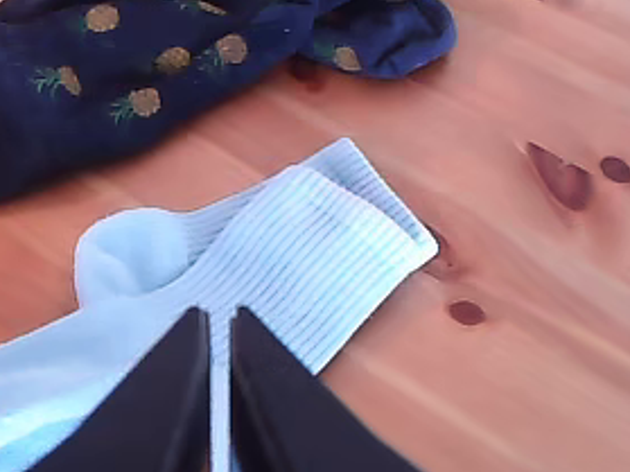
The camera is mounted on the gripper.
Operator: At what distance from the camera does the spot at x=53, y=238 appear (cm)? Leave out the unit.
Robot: 42.0
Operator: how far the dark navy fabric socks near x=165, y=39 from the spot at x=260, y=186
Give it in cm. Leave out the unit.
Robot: 8.2
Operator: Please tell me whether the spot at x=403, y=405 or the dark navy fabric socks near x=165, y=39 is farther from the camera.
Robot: dark navy fabric socks near x=165, y=39
